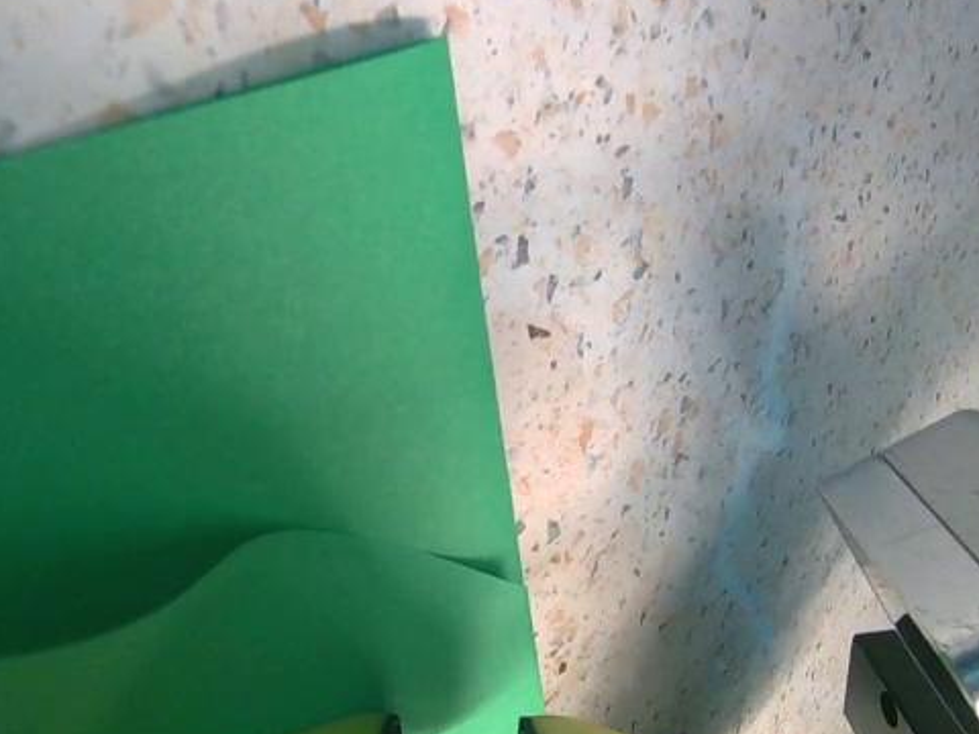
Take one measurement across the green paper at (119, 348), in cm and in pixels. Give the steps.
True size: about 3.5 cm
Edge pixels: (90, 136), (156, 605)
Apparent size = sqrt((156 - 90)^2 + (605 - 136)^2) = 474 px
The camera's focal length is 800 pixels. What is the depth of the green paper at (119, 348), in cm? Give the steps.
Distance from the camera = focal length * true size / apparent size = 800 * 3.5 / 474 = 5.9 cm
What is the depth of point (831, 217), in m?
0.141
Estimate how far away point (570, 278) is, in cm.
9.4
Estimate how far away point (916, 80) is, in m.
0.151
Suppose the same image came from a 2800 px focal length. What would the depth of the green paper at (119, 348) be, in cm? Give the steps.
Distance from the camera = focal length * true size / apparent size = 2800 * 3.5 / 474 = 20.7 cm
